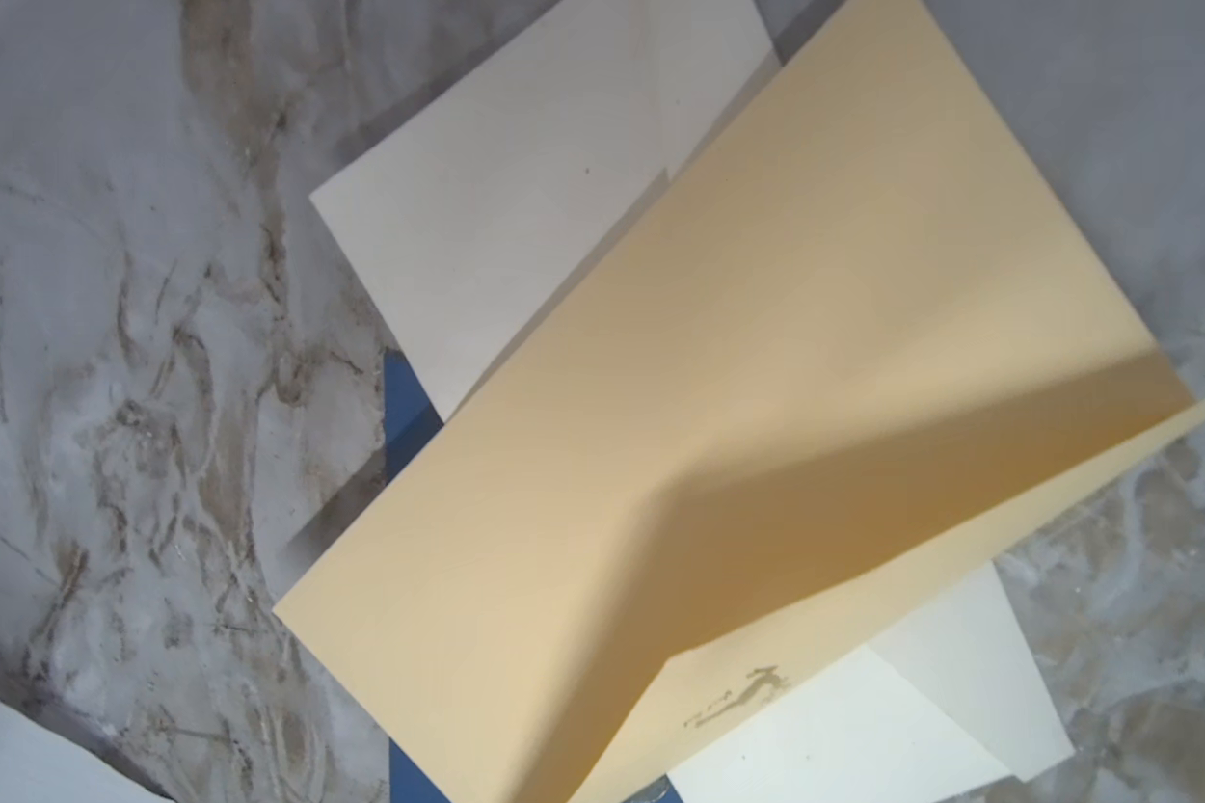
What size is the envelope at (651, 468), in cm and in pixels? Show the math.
Physical size ≈ 21.8 cm
Edges: (346, 684), (1048, 189)
Apparent size = √((1048 - 346)² + (684 - 189)²) = 859 px
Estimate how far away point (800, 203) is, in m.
0.14
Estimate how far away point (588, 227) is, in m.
0.16
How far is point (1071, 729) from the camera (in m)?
0.18
